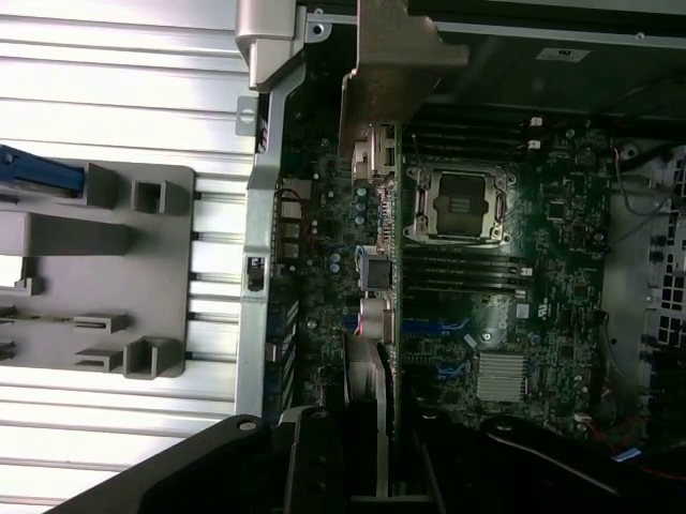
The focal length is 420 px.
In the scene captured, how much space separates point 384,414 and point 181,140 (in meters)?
0.377

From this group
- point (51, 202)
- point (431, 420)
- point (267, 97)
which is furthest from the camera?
point (51, 202)

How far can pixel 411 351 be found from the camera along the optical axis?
1.307ft

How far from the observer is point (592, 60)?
0.943 feet

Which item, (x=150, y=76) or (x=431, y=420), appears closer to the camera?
(x=431, y=420)

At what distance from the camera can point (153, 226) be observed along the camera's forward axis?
1.343 ft

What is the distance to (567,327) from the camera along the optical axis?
397 millimetres

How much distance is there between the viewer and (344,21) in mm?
244

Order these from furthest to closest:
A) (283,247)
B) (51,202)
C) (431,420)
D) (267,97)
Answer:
(51,202)
(283,247)
(267,97)
(431,420)

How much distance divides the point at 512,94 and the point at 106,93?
383 millimetres

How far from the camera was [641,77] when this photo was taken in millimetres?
302

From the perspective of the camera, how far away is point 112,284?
0.411 meters

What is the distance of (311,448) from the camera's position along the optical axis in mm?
91

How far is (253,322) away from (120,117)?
0.294m

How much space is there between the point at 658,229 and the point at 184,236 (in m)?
0.459

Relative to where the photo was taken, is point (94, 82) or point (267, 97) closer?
point (267, 97)

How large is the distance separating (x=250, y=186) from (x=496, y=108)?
26.0cm

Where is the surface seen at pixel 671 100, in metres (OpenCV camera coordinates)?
(0.263, -0.129, 0.333)

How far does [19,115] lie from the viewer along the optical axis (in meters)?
0.414

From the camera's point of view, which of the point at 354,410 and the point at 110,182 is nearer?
the point at 354,410

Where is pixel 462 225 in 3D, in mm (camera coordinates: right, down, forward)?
(112, -34, 392)

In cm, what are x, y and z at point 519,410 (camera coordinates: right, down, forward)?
(16.9, 14.2, 40.0)
